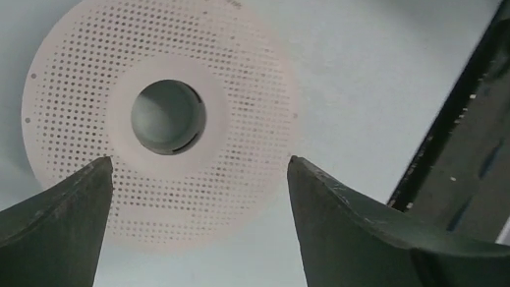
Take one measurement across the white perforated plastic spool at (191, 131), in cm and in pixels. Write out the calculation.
Actual size ≈ 19.9 cm
Opposite edges: (53, 29), (274, 193)
Size in the image = √((274 − 53)² + (193 − 29)²) = 275 px
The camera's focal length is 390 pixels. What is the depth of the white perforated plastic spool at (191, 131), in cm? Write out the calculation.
Depth = focal length × actual size / size in the image = 390 × 19.9 / 275 = 28.2 cm
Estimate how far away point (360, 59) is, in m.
0.378
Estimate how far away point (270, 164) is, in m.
0.295
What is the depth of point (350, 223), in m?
0.087
